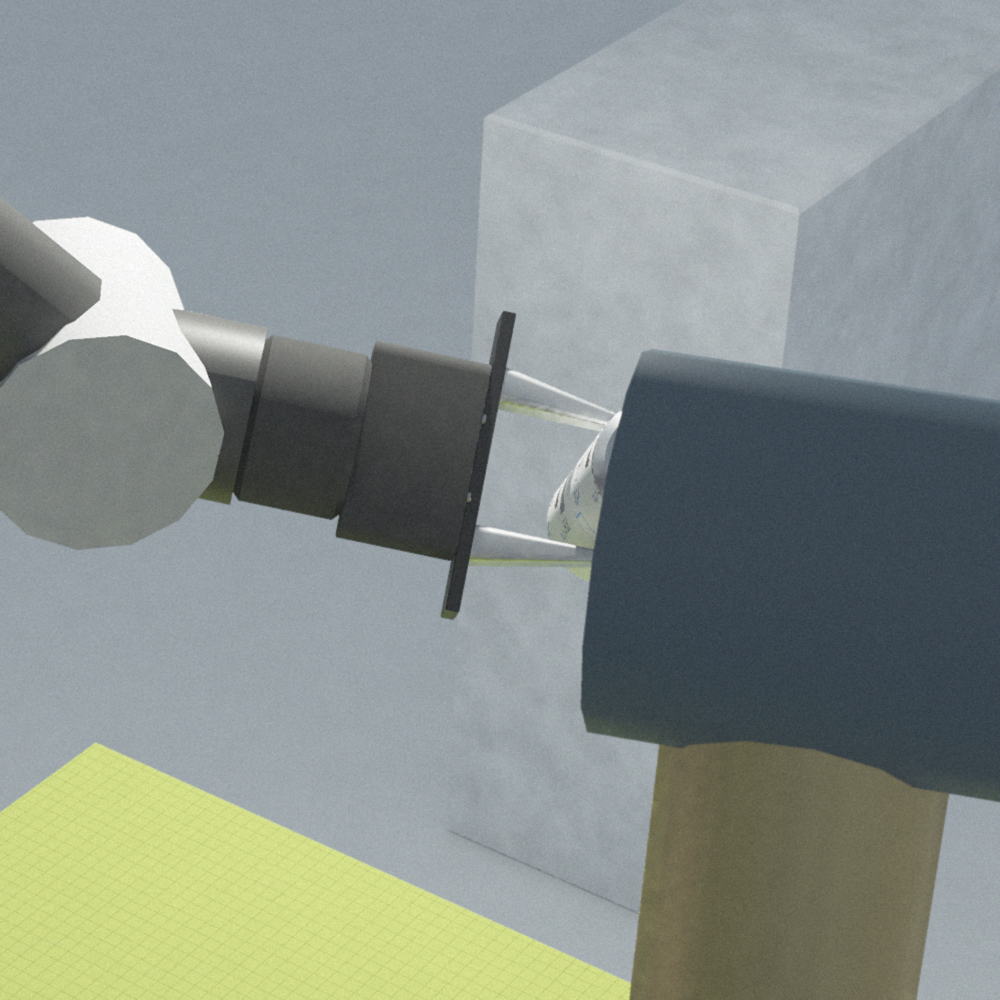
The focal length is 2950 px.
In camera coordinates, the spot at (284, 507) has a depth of 122 centimetres.
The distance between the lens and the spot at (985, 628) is 62 centimetres.
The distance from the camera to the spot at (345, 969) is 150 centimetres.
